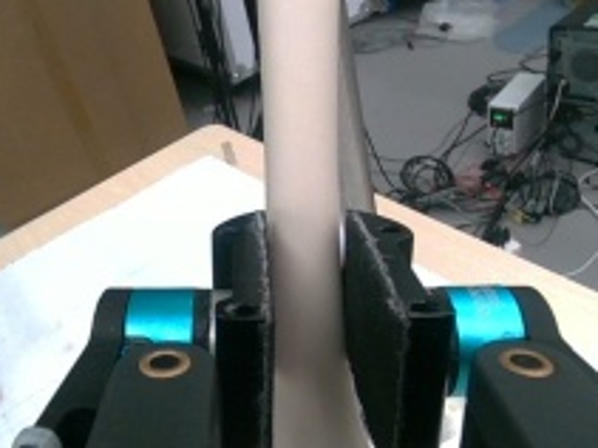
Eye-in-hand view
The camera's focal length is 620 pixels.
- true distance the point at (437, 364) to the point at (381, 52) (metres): 2.58
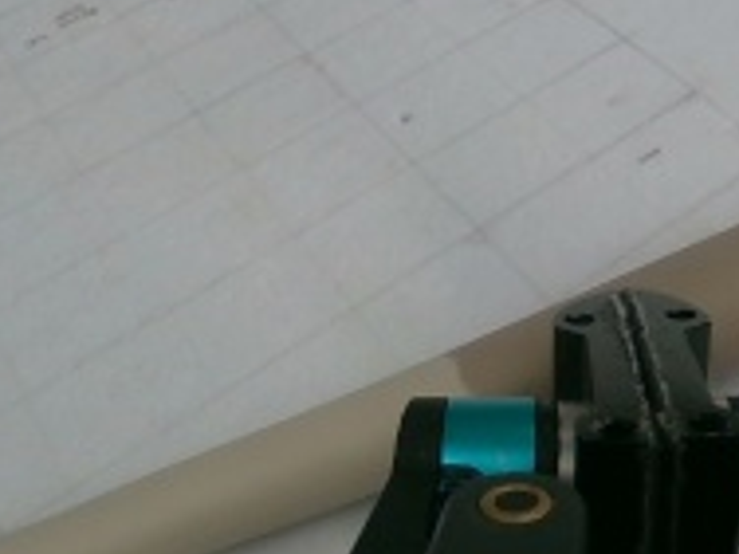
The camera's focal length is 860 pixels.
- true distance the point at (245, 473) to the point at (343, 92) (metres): 0.09
